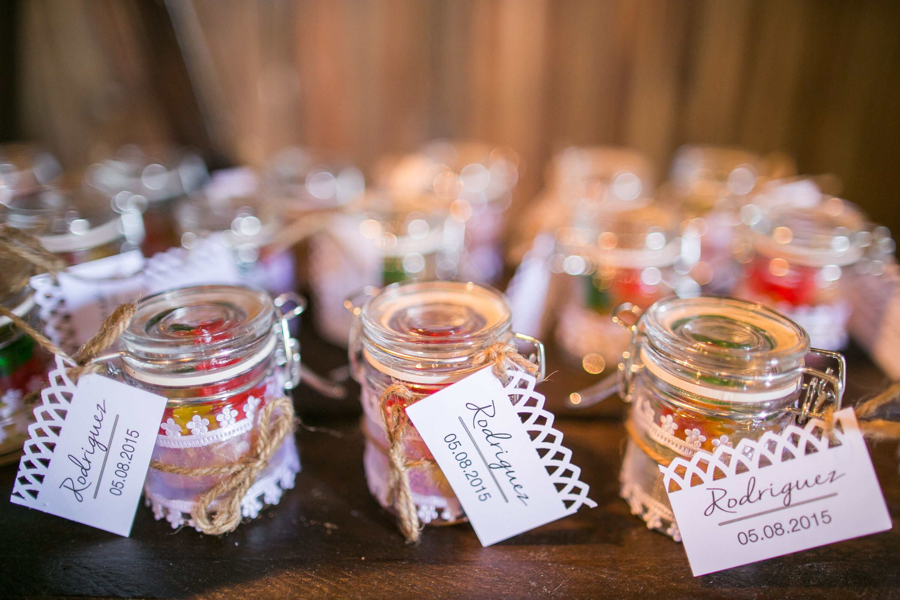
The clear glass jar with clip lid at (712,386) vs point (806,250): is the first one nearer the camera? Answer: yes
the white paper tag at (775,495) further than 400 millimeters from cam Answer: no
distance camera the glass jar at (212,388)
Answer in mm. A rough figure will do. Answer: about 223 millimeters
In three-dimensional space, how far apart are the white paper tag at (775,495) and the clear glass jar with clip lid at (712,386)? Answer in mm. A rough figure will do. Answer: about 39 millimeters
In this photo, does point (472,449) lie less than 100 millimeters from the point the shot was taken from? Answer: no
